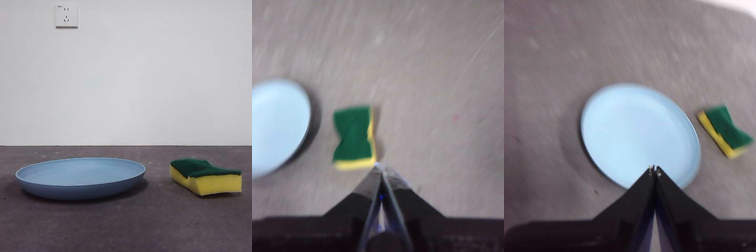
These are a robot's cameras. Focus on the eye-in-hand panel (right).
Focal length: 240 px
Figure out the distance from the fingertips to the sponge at (726, 131). (Unit: cm) Answer in a sentence.
The gap is 35 cm.
distance from camera to the plate at (639, 133) (cm)? Tell me briefly.
40 cm or so.
Side of the plate at (639, 133) with respect to the end effector: left or right? Tell me briefly.
Left, that's it.
